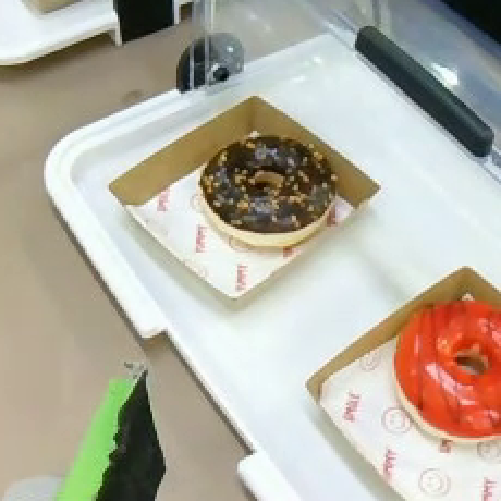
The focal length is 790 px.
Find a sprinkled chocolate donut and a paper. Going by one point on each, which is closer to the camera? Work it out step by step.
Sprinkled chocolate donut: pixel (269, 188), depth ~ 54.3 cm
Paper: pixel (451, 482), depth ~ 43.4 cm
Depths: 43.4 < 54.3
Closer: paper
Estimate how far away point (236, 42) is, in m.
0.59
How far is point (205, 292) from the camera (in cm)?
50.3
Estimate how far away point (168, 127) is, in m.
0.58
